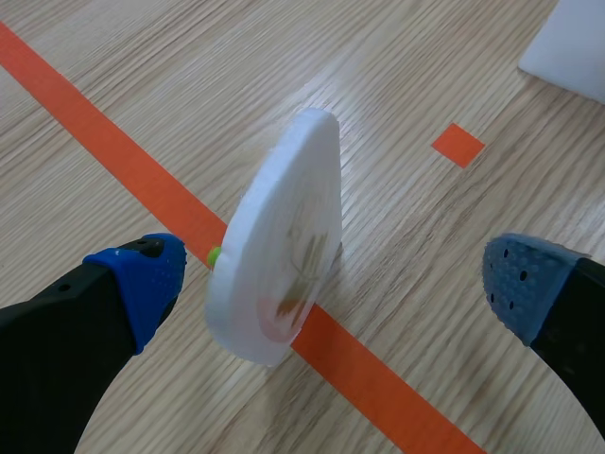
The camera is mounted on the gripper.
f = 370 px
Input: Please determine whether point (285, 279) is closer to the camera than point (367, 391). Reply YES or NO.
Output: YES
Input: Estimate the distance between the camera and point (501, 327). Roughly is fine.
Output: 149 mm
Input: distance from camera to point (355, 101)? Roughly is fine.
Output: 197 mm
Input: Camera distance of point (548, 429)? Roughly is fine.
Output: 135 mm
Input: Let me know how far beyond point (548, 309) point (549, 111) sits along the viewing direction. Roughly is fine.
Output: 104 mm
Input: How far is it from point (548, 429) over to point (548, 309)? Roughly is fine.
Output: 81 mm
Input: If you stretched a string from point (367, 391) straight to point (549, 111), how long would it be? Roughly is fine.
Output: 166 mm
